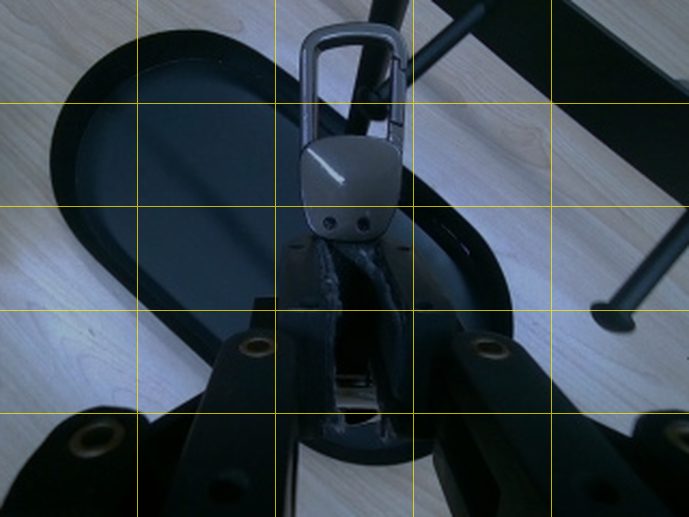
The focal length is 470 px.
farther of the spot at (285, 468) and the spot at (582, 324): The spot at (582, 324)
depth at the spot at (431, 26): 319 mm
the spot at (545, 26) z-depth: 107 mm
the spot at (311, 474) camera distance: 270 mm
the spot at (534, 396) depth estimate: 64 mm
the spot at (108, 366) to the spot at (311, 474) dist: 135 mm
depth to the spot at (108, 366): 268 mm
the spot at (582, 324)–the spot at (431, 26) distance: 215 mm
